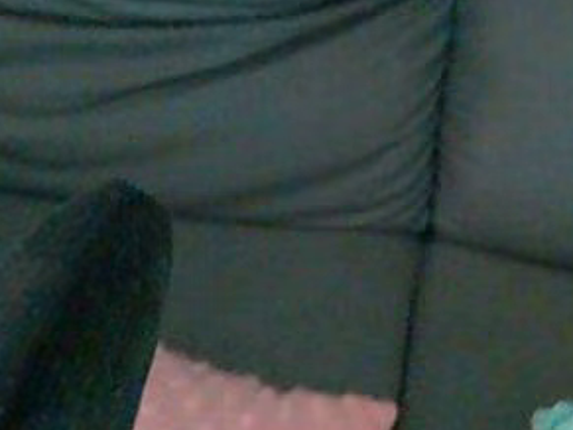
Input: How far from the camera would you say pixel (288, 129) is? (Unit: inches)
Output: 22.4 inches
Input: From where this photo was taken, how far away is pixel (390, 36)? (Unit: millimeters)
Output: 565 millimeters
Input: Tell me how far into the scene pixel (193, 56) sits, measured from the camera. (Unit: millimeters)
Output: 559 millimeters
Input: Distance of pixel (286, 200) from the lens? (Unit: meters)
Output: 0.584 meters
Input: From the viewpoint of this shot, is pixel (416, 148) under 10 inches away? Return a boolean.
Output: false
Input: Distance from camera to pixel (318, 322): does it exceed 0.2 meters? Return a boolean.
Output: true
